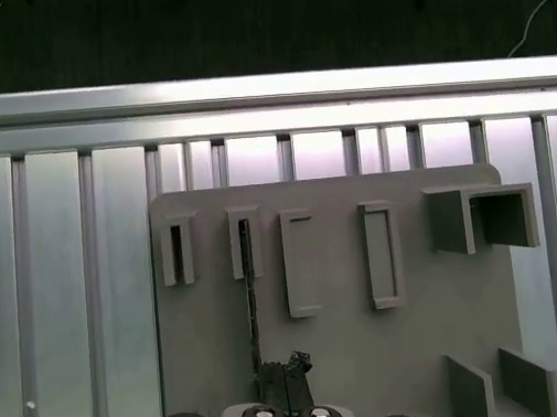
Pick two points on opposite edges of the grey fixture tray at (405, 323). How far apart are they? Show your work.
Real span ≈ 20.7 cm
Opposite edges: (160, 333), (515, 302)
Span in the image = sqrt((515 - 160)^2 + (333 - 302)^2) = 356 px
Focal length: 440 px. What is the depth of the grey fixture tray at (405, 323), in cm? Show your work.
Distance from the camera = focal length * real span / span in the image = 440 * 20.7 / 356 = 25.6 cm
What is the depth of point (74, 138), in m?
0.256
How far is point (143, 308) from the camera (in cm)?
25.2
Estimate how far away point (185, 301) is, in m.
0.248
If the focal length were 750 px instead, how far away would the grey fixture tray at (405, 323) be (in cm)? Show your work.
Distance from the camera = focal length * real span / span in the image = 750 * 20.7 / 356 = 43.6 cm
